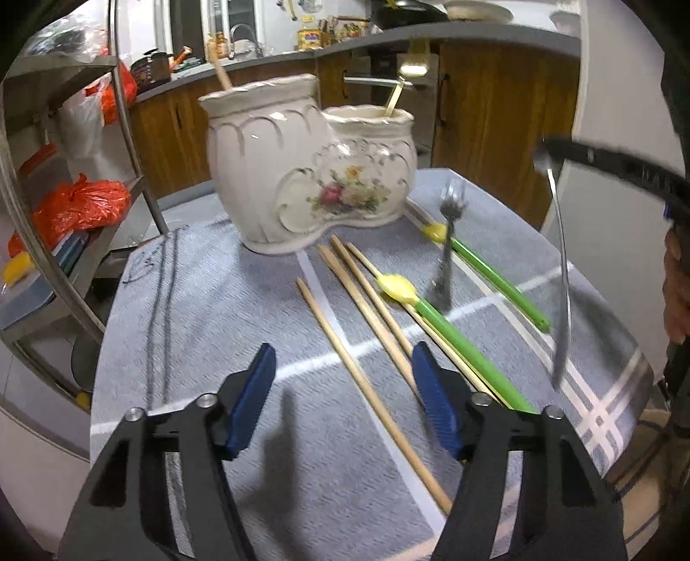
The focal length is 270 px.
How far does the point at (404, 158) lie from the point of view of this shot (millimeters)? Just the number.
188
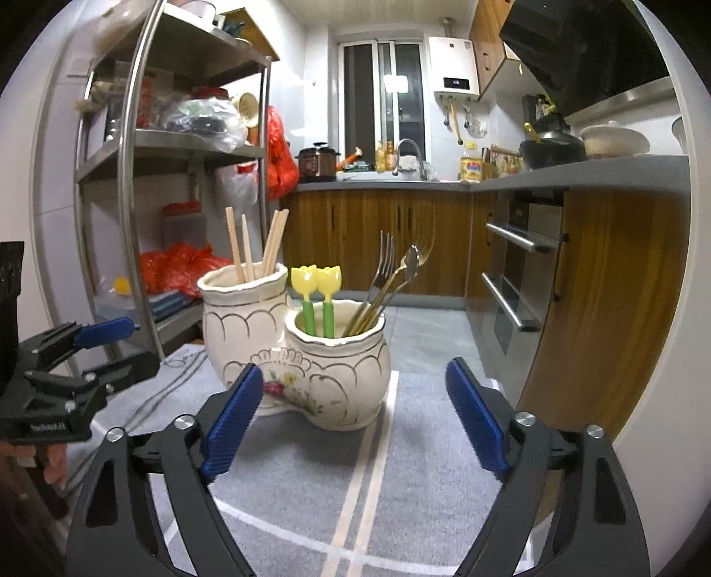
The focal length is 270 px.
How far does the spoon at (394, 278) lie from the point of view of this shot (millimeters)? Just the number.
220
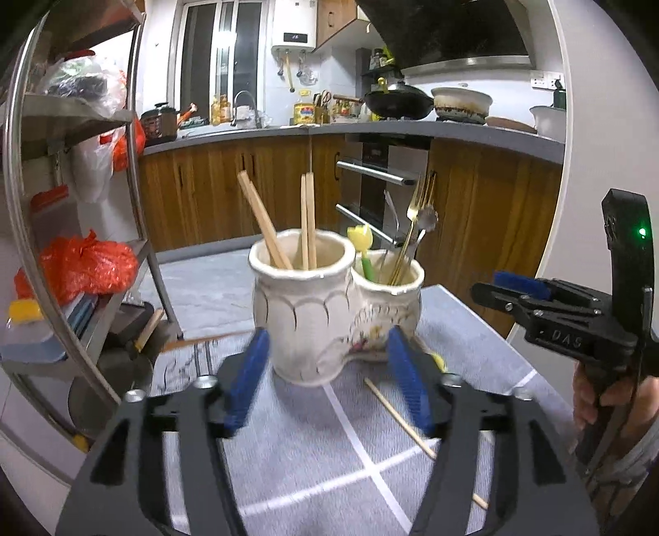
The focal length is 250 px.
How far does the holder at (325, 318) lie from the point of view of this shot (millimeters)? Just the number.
186
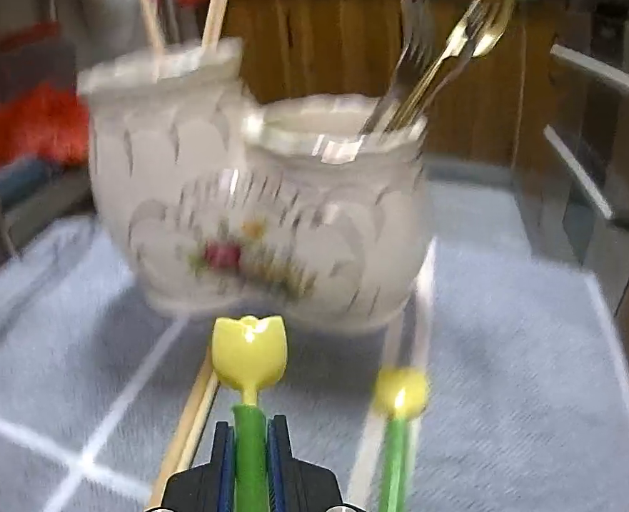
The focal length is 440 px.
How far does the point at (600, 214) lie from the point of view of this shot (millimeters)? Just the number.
607
